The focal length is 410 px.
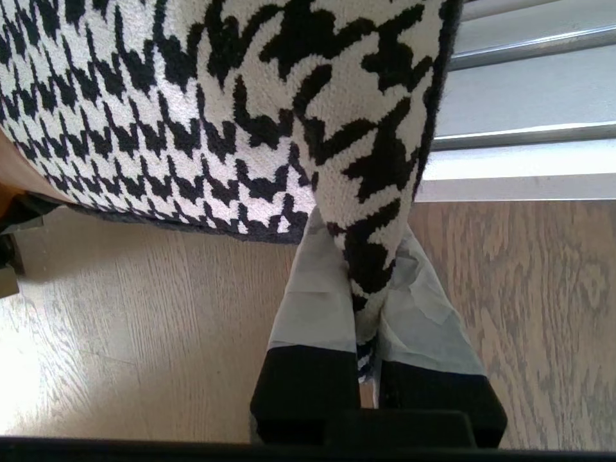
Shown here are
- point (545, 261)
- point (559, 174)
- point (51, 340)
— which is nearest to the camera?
point (559, 174)

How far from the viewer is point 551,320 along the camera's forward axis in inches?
12.28

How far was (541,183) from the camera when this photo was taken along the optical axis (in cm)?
23.4

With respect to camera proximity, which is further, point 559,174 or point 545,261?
point 545,261

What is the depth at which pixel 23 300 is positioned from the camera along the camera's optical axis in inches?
28.89

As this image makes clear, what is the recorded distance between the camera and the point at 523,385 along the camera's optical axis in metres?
0.332

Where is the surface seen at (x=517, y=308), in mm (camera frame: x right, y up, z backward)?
(166, -61, -322)

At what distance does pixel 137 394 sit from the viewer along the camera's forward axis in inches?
24.04

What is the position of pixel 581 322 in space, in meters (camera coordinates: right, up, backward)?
(0.204, -0.068, -0.302)

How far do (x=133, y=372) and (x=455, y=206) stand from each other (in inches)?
20.16

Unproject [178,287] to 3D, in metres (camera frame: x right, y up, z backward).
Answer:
(-0.157, -0.069, -0.508)

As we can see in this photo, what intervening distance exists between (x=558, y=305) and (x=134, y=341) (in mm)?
522

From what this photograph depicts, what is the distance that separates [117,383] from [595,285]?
63.4cm

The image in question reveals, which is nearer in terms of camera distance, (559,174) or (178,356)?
(559,174)

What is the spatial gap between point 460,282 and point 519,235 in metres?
0.060

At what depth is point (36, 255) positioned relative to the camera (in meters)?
0.671

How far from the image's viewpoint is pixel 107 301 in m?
0.596

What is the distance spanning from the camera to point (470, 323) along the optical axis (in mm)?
342

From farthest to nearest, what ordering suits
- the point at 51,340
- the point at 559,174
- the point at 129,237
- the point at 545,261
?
the point at 51,340
the point at 129,237
the point at 545,261
the point at 559,174

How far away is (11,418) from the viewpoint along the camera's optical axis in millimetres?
885

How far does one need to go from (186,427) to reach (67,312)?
0.273 metres

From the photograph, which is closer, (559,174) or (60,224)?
(559,174)

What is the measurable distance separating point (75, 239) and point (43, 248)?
97 mm
